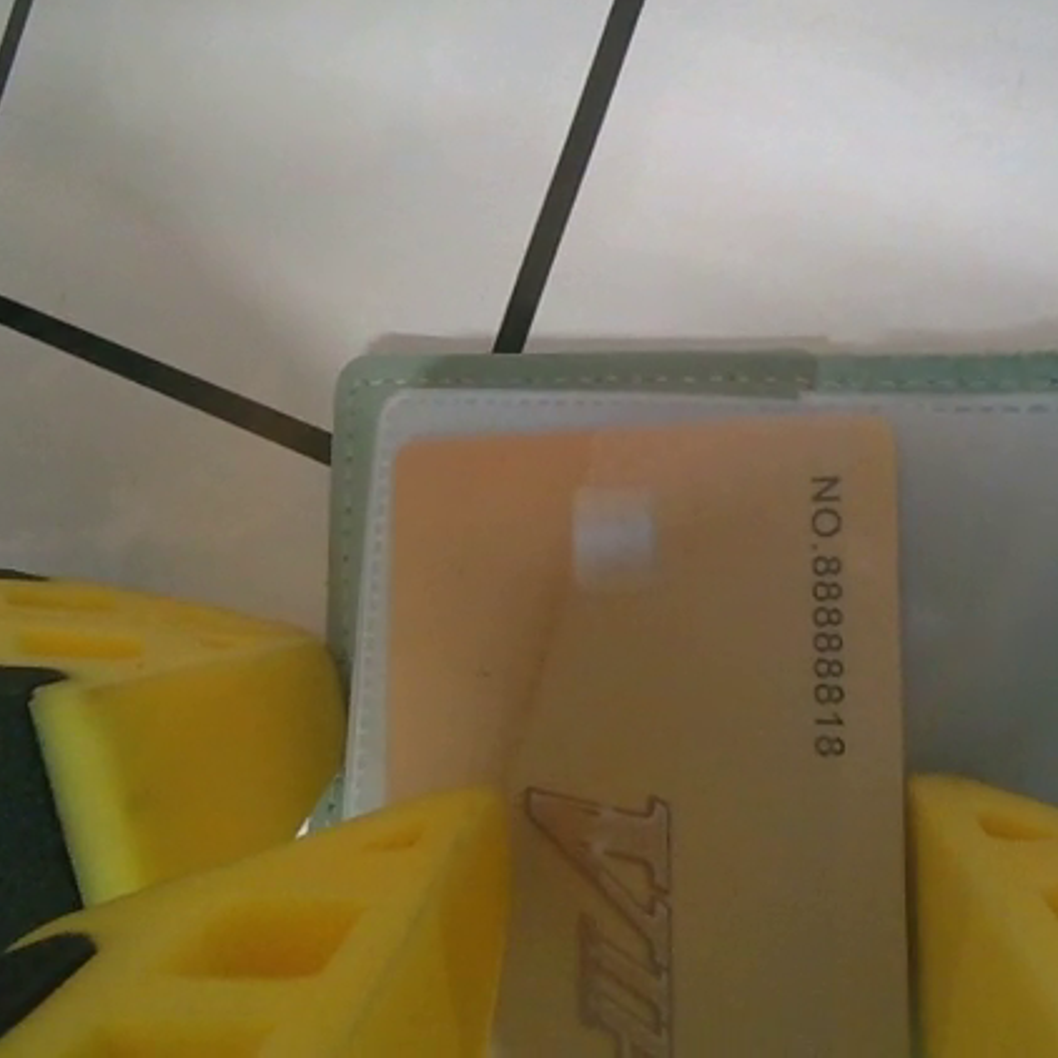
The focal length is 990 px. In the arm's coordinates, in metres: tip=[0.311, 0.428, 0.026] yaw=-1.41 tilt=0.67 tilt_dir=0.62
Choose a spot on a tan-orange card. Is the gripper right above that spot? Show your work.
Tan-orange card: pixel (680, 660)
Spot straight below the gripper: (697, 832)
Offset right in the image ~ 0.001 m
Offset up in the image ~ 0.016 m
Image right, in the arm's axes = (cos(yaw), sin(yaw)) = (cos(-1.41), sin(-1.41)) = (0.160, -0.987)
Image up, in the arm's axes = (-sin(yaw), cos(yaw)) = (0.987, 0.160)
Move = offset right * image right + offset up * image up = 0.001 * (0.160, -0.987) + 0.016 * (0.987, 0.160) = (0.016, 0.002) m
Target = tip + move = (0.311, 0.428) + (0.016, 0.002) = (0.327, 0.430) m
Distance to move = sqrt(0.016**2 + 0.002**2) = 0.016 m
Lined up (within 0.02 m)? 0.016 < 0.02, so yes
